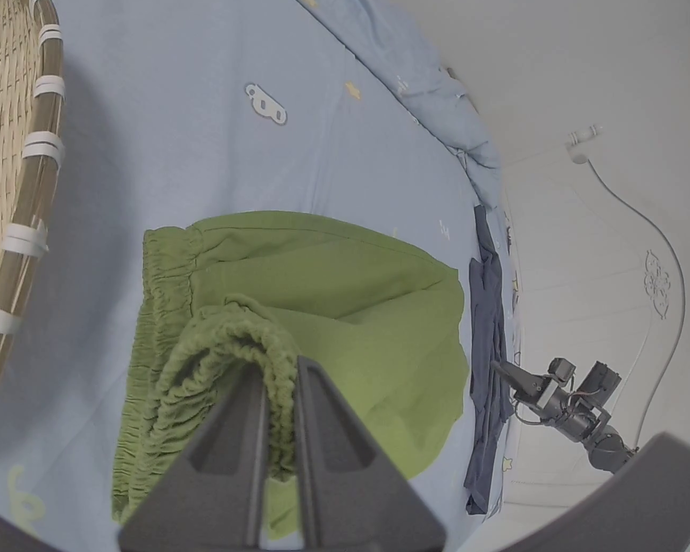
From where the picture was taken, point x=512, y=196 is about 115.0 centimetres away.
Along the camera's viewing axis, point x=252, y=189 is 20.0 centimetres out.
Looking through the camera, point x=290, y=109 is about 24.7 centimetres away.
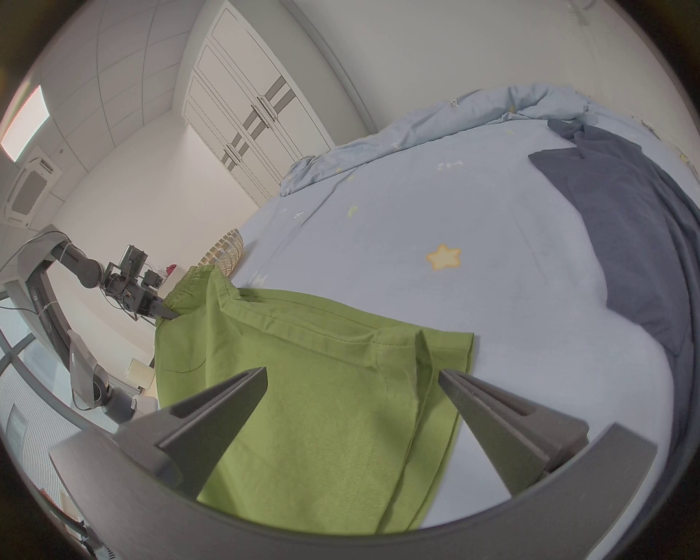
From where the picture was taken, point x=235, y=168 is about 175.5 centimetres away.
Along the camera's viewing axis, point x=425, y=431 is 8.8 centimetres out.
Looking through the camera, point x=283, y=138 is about 121.6 centimetres away.
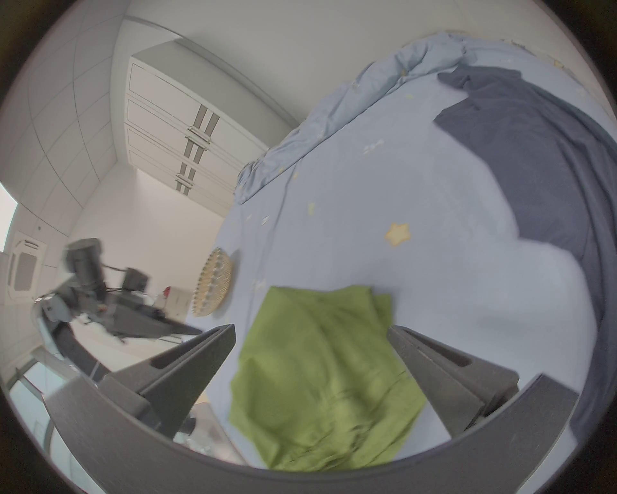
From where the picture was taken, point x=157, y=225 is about 222.7 centimetres away.
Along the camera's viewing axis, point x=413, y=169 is 22.8 centimetres out.
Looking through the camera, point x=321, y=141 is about 55.0 centimetres away.
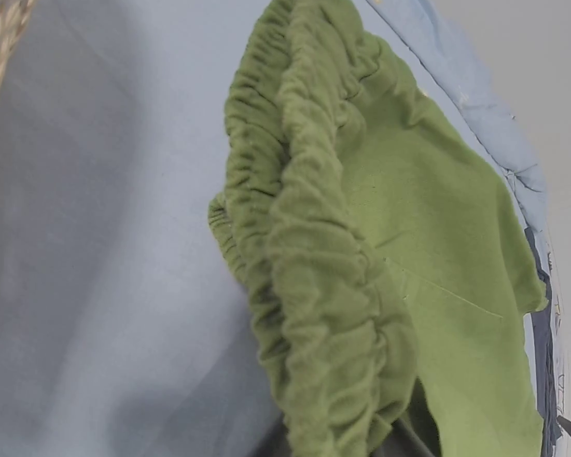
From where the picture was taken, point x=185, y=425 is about 7.3 centimetres away.
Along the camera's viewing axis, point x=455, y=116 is 40.1 centimetres out.
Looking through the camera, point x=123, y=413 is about 6.5 centimetres away.
